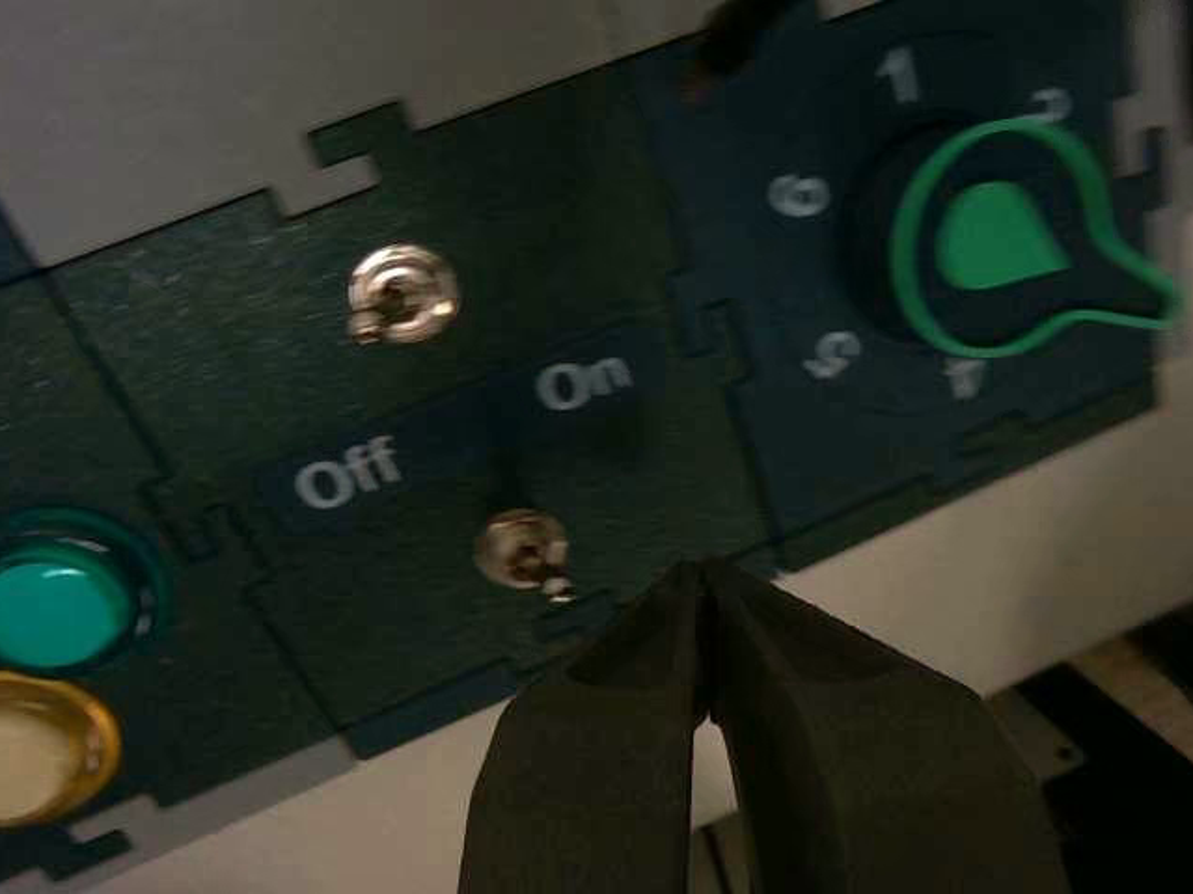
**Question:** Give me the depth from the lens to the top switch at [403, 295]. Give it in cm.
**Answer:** 14.0 centimetres

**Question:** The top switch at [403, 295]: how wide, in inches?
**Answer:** 0.7 inches

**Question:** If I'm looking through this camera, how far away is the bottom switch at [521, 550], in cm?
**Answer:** 15.9 centimetres

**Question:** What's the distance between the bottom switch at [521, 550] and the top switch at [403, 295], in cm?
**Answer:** 5.3 centimetres

